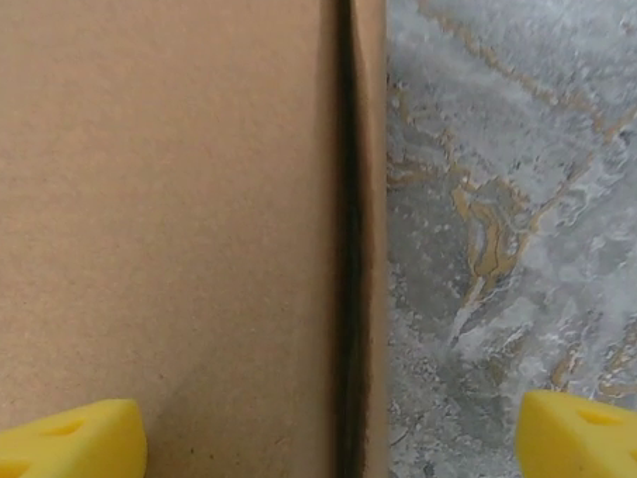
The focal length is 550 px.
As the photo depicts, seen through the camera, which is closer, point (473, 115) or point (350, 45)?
point (350, 45)

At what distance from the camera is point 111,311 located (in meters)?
0.110

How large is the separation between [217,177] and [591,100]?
0.116 metres

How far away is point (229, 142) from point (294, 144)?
0.046ft

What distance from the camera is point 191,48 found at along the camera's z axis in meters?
0.124

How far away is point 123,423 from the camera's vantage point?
3.46 inches

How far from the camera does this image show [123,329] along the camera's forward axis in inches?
4.27

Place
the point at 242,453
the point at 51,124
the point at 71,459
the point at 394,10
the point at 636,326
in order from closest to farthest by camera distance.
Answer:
1. the point at 71,459
2. the point at 242,453
3. the point at 51,124
4. the point at 636,326
5. the point at 394,10

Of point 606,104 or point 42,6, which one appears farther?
point 606,104

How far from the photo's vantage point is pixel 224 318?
0.106 metres

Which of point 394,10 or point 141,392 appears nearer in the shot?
point 141,392

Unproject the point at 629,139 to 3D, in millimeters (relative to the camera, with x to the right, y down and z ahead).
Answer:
(91, -29, 157)

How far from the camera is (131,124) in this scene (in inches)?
4.78

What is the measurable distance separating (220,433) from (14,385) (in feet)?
0.144

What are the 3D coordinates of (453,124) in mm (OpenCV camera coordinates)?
(42, -36, 169)

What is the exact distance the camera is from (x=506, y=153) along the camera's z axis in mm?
165

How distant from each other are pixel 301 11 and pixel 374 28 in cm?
1.7

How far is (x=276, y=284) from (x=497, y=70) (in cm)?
10.7

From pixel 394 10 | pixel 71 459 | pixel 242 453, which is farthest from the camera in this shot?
pixel 394 10

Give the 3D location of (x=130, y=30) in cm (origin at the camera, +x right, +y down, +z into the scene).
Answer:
(-4.5, -5.0, 12.9)

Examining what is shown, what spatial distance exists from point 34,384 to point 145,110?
6.1 cm

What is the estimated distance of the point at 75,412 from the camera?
8.6cm

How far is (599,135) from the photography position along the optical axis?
159mm
